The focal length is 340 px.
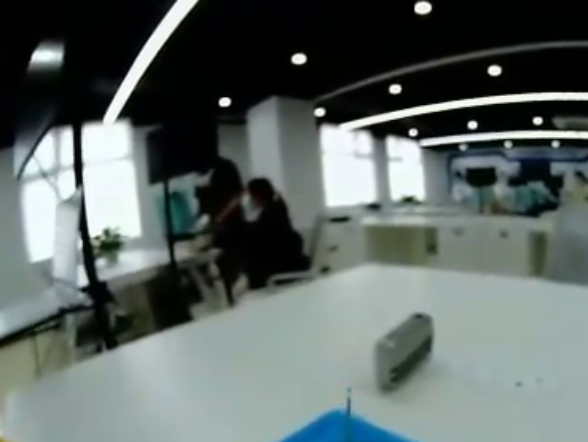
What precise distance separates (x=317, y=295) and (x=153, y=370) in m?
0.475

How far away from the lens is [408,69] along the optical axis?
3.476 metres

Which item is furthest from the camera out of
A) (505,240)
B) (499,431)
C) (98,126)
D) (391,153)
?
(391,153)

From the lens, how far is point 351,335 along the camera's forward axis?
1.896 feet

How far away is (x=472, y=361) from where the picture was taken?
0.414 meters

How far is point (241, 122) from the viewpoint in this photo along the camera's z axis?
193.03 inches

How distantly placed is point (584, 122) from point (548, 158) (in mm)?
900

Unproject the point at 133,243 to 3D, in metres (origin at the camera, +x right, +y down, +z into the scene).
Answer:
(-2.160, 0.206, 4.171)

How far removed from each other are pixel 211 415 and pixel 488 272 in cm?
242.8

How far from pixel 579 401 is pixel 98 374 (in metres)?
0.771

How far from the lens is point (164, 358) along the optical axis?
0.567 m

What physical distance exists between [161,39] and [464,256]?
3.019 m

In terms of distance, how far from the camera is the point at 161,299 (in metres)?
2.740

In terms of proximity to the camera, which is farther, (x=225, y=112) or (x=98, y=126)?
(x=225, y=112)

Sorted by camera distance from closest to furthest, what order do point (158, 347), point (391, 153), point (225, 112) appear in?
point (158, 347), point (225, 112), point (391, 153)

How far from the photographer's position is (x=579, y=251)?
105.5 cm

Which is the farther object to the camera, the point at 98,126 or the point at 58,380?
the point at 98,126

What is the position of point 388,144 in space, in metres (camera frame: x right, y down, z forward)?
(1.480, -1.288, 5.282)

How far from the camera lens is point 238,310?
2.704 ft

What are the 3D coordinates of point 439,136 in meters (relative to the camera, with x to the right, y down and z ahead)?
(2.354, -1.512, 5.211)

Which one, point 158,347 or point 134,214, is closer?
point 158,347

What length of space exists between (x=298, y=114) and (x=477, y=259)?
9.412 ft

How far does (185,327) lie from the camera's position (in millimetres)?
732
